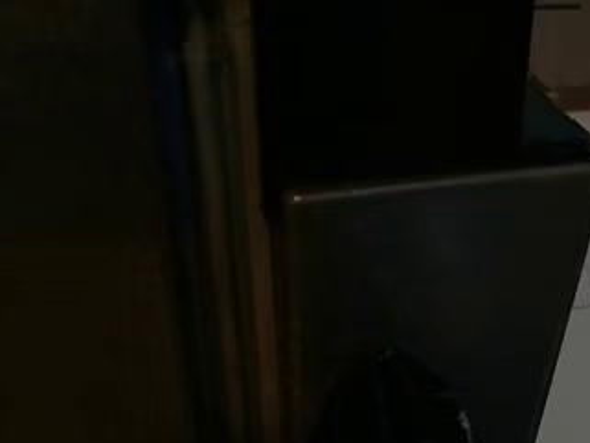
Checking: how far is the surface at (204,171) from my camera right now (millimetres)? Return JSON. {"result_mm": 93}
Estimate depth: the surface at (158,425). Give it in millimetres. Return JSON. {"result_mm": 111}
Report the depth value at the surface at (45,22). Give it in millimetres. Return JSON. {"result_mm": 85}
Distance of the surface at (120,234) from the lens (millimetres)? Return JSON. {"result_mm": 98}
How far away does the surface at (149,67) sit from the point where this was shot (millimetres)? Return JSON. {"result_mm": 89}
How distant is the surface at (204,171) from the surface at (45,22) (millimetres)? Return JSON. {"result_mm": 23}
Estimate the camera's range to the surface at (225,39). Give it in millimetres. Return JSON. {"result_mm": 84}
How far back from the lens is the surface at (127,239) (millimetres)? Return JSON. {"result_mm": 99}
